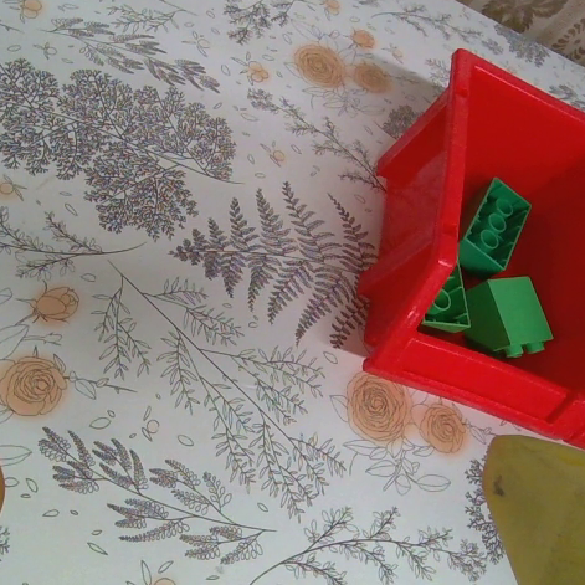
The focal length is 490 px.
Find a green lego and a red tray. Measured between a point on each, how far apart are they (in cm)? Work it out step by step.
Green lego: pixel (506, 312), depth: about 26.7 cm
Red tray: pixel (492, 126), depth: about 29.1 cm
Offset across the image: about 11.2 cm
Depth offset = 29.1 - 26.7 = 2.4 cm
Total distance = sqrt(offset across the image^2 + depth offset^2) = sqrt(11.2^2 + 2.4^2) = 11.5 cm
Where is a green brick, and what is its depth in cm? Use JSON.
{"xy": [447, 314], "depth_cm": 27.4}
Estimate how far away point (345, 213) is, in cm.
30.4
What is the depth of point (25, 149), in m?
0.257
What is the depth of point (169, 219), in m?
0.266
